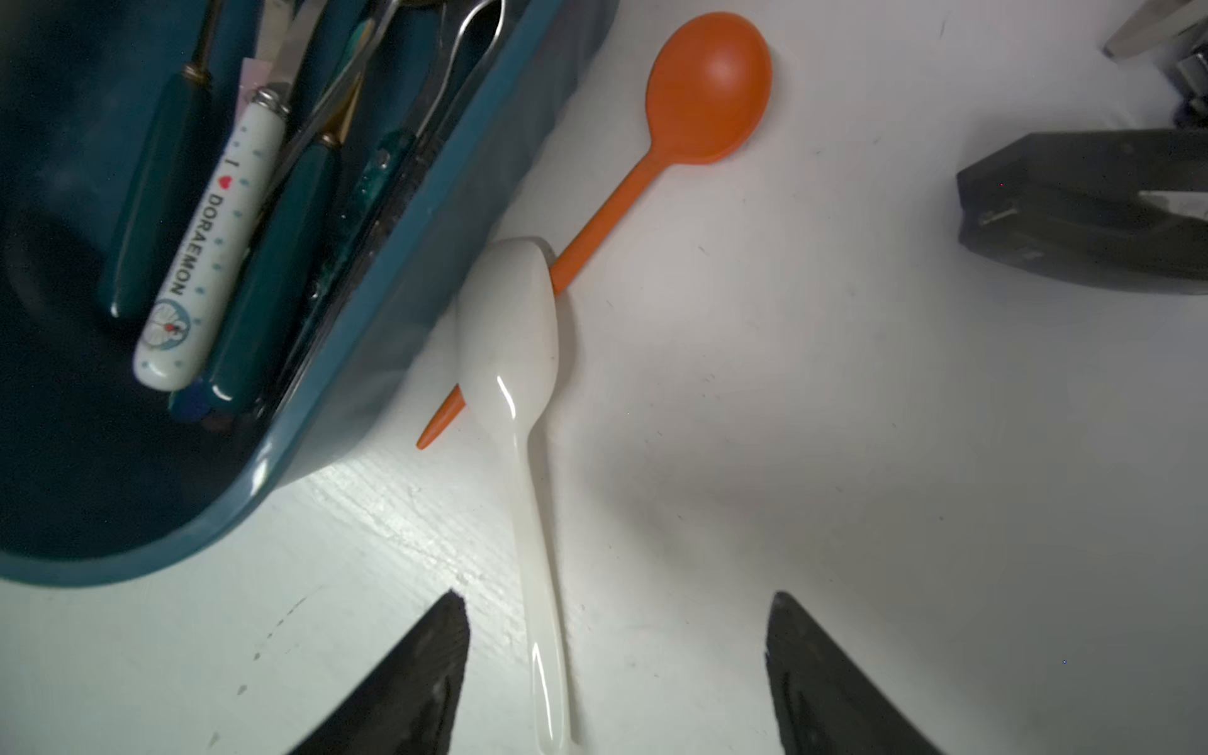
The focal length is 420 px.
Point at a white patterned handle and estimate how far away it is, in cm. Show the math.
Location: (182, 326)
Edge pixels: (155, 389), (274, 113)
Size in the image = √((274 − 155)² + (389 − 113)²) = 301 px
Physical size ≈ 8.2 cm
Distance = focal length × physical size / size in the image = 420 × 8.2 / 301 = 11.4 cm
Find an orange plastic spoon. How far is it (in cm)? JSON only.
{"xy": [711, 77], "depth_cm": 14.1}
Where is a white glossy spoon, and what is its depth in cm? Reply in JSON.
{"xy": [505, 300], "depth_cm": 13.8}
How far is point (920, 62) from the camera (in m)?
0.163
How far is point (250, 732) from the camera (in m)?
0.149
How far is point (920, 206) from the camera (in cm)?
16.2
